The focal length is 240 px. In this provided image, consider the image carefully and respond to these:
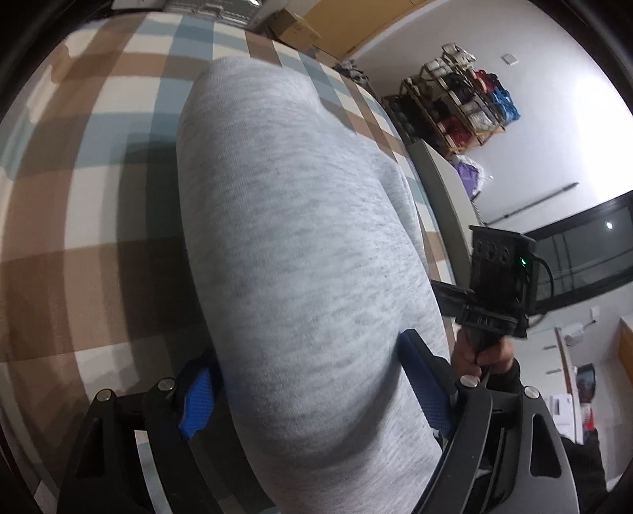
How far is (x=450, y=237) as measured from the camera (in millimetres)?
488

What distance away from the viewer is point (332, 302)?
0.098 m

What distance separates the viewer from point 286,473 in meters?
0.089

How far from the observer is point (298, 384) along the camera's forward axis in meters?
0.089

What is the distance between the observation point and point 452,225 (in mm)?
481

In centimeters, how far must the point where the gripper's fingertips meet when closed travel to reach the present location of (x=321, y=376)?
4.0

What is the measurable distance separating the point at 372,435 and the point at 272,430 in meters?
0.051

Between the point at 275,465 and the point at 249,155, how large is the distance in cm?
14.6

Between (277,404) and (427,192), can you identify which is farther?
(427,192)

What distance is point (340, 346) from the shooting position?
0.316 feet

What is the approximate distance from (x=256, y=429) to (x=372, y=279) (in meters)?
0.089

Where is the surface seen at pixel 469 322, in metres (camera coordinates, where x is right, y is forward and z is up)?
(0.141, 0.189, -0.048)

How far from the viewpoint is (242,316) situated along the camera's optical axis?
90mm

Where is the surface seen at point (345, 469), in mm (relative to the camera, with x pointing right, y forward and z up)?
(15, 91, -100)

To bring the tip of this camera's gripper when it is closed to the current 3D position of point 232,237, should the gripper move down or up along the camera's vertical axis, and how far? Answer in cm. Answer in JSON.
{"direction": "up", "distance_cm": 4.8}

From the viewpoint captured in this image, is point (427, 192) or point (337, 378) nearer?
point (337, 378)

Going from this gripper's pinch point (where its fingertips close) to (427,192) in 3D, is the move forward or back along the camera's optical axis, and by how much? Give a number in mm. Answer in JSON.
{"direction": "forward", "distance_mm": 368}

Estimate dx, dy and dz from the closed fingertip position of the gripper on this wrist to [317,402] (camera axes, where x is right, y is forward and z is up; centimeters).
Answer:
(0.1, -4.0, -2.0)

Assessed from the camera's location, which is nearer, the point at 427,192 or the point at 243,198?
the point at 243,198

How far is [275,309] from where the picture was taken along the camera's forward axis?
90mm

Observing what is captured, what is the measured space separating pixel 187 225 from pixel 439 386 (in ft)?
0.418

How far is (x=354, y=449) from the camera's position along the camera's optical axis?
0.094 meters

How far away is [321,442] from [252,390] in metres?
0.040

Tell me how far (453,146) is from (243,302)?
160.1cm

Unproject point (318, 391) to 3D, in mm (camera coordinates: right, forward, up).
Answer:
(1, 91, -50)
